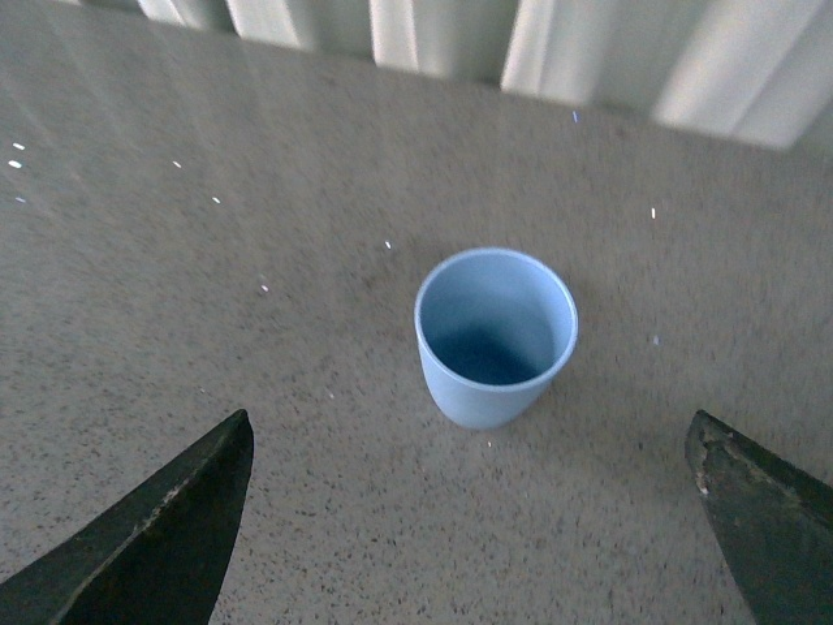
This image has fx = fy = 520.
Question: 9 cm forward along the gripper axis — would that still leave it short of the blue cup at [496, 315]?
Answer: yes

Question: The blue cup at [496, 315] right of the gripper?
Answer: yes

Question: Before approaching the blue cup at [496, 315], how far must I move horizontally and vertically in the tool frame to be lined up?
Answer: right 4.0 cm; down 8.4 cm

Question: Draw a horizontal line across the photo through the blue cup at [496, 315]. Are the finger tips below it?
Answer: yes

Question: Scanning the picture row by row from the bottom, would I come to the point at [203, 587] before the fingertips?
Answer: yes

